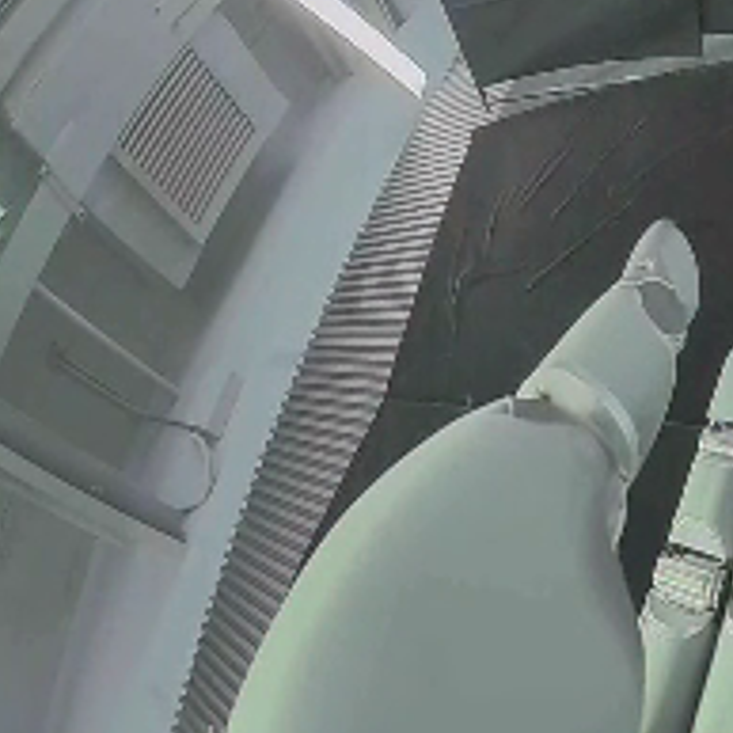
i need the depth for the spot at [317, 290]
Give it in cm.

Approximately 199.5 cm.

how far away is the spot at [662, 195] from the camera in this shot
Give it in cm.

Approximately 102.9 cm.

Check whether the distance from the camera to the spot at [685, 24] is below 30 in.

Nope.

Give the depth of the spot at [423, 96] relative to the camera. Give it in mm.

Approximately 2188 mm.

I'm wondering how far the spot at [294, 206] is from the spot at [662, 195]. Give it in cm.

Approximately 158.6 cm.

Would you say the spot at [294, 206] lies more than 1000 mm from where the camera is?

Yep.

